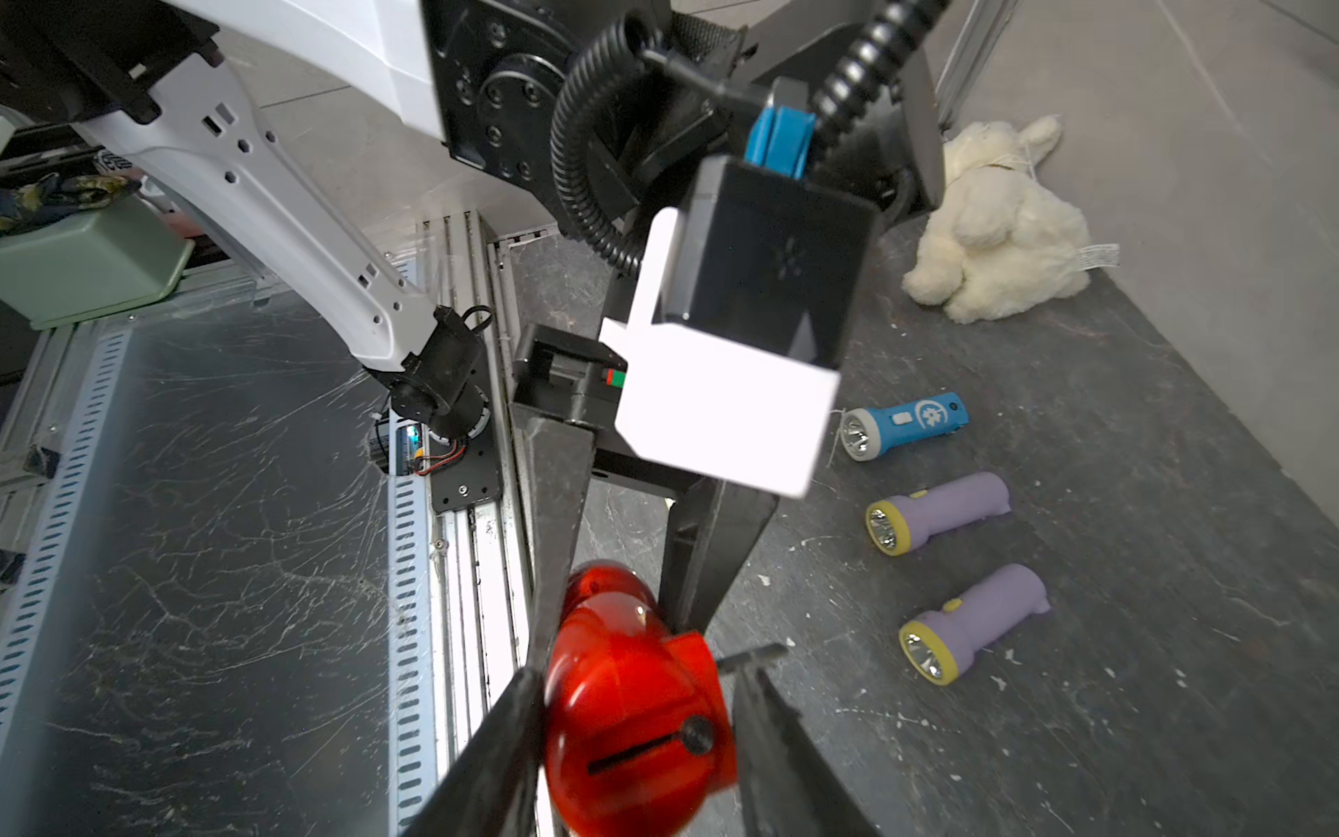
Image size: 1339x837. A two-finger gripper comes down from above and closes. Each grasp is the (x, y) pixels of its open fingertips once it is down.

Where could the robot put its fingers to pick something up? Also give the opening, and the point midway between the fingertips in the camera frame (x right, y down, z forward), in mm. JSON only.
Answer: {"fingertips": [[916, 485], [948, 545]], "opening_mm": 57, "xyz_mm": [269, 83, 439]}

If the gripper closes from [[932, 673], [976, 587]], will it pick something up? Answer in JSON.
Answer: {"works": false, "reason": "too_narrow"}

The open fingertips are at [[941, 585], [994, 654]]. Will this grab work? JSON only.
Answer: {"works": true}

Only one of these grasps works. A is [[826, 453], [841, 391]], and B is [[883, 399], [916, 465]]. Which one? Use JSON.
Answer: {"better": "B", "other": "slips"}

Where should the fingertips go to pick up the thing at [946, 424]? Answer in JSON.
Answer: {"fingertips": [[882, 398], [916, 467]]}

